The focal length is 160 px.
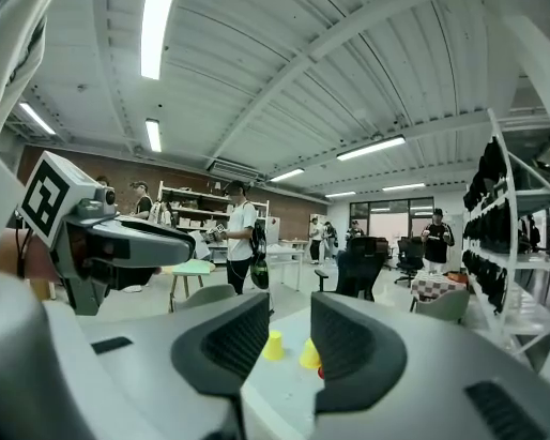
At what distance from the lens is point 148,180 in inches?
143.29

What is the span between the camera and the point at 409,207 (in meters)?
4.24

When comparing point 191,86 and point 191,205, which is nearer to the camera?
point 191,86

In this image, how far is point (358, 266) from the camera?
1311mm

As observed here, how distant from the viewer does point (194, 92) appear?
1.74 m

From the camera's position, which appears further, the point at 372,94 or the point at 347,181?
the point at 347,181

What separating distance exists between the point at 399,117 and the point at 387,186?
287.5 centimetres

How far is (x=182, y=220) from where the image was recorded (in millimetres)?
3660

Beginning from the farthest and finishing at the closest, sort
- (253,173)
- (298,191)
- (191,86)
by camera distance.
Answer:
1. (298,191)
2. (253,173)
3. (191,86)

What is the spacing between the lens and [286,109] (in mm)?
2078

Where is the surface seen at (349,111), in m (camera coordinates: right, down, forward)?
(1.053, -1.567, 1.899)

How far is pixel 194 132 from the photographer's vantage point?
2768mm

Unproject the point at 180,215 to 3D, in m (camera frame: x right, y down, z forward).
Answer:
(-2.404, -0.093, 3.823)

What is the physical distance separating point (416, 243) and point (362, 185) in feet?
7.55

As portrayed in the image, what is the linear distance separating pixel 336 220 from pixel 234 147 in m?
4.15

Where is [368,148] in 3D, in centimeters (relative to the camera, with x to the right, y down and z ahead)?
(146.2, -113.1, 214.8)

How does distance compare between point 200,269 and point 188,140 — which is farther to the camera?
point 188,140

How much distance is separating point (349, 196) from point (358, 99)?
4064 mm

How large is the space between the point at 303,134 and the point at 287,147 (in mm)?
593

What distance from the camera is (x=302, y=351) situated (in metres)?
0.46

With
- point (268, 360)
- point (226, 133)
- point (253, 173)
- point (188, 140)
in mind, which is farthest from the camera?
point (253, 173)

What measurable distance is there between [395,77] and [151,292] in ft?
14.63

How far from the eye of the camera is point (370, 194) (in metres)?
4.92
